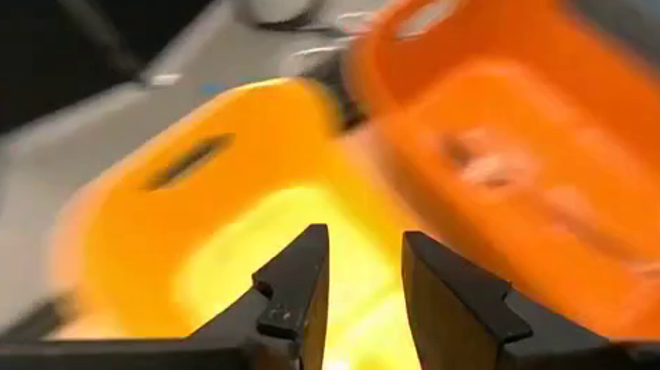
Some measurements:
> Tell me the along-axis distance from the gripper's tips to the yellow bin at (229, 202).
9.2 inches
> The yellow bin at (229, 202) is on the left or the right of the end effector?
Left
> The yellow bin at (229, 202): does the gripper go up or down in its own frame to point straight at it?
Down
